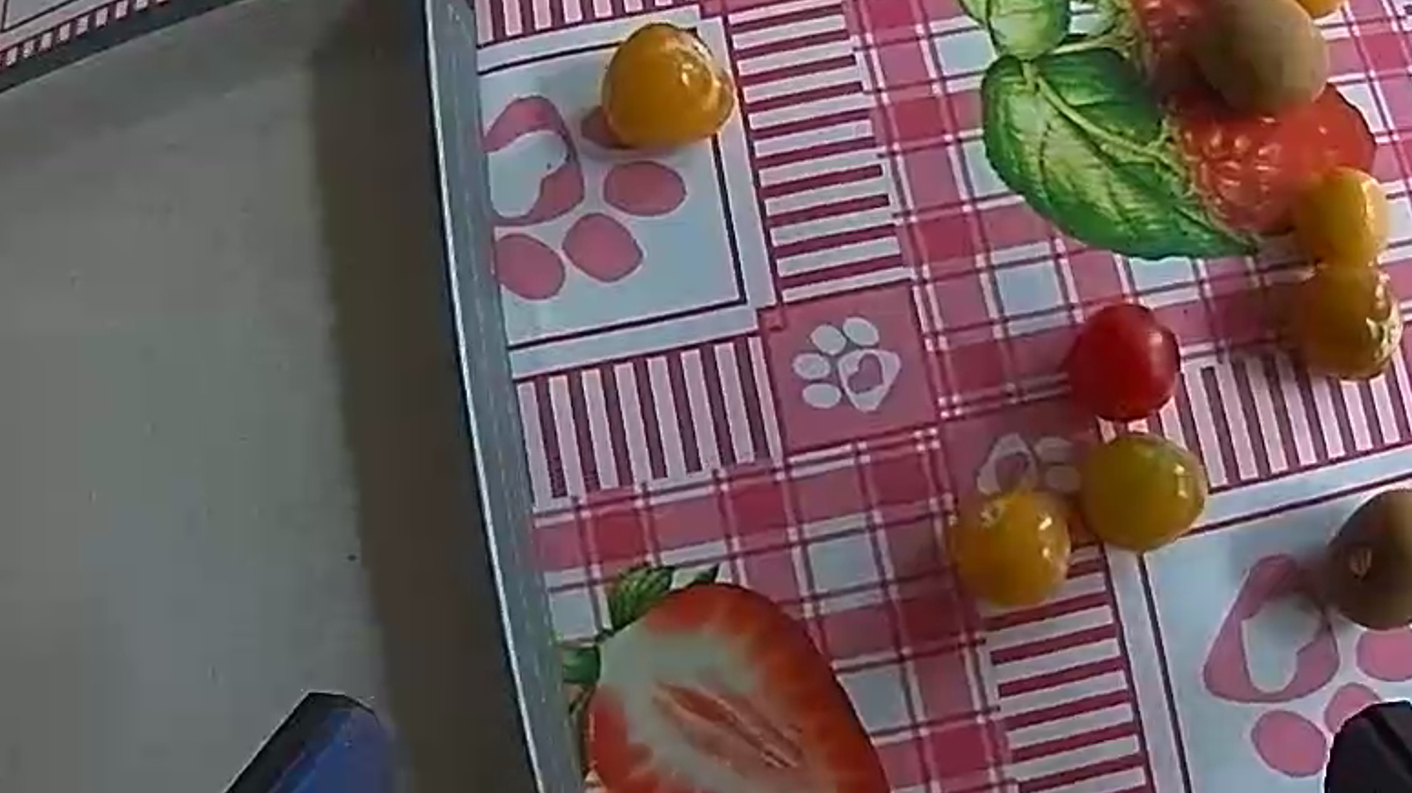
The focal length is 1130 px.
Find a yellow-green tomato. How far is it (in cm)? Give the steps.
Position in the image: (1139, 482)
Edge pixels: (1080, 492), (1204, 492)
Span in pixels = 1204 - 1080 = 124 px
Physical span ~ 2.2 cm
Distance = focal length * physical span / span in pixels = 1130 * 2.2 / 124 = 20.0 cm
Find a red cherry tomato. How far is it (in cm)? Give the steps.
Position in the image: (1119, 365)
Edge pixels: (1110, 420), (1136, 302)
Span in pixels = sqrt((1136 - 1110)**2 + (420 - 302)**2) = 121 px
Physical span ~ 2.2 cm
Distance = focal length * physical span / span in pixels = 1130 * 2.2 / 121 = 20.5 cm
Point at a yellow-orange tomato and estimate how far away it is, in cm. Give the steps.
Position in the image: (663, 93)
Edge pixels: (602, 85), (732, 85)
Span in pixels = 732 - 602 = 130 px
Physical span ~ 2.5 cm
Distance = focal length * physical span / span in pixels = 1130 * 2.5 / 130 = 21.7 cm
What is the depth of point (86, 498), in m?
0.205
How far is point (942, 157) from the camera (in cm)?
22.2
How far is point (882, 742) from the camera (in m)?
0.201
